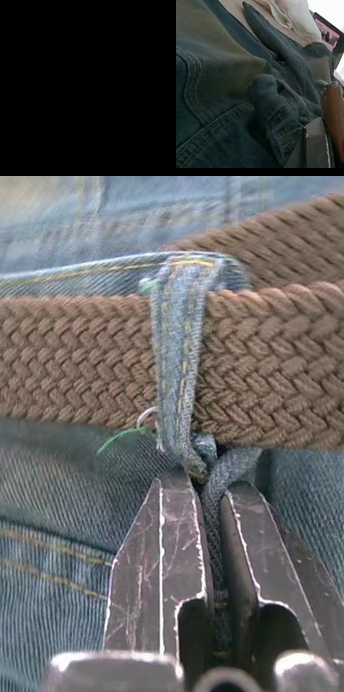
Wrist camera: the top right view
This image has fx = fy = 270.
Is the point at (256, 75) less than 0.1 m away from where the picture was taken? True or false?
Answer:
False
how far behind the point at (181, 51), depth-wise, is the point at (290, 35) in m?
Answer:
0.427 m
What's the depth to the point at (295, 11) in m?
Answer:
0.685 m
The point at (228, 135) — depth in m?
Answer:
0.197 m
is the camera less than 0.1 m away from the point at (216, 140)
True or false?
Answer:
False
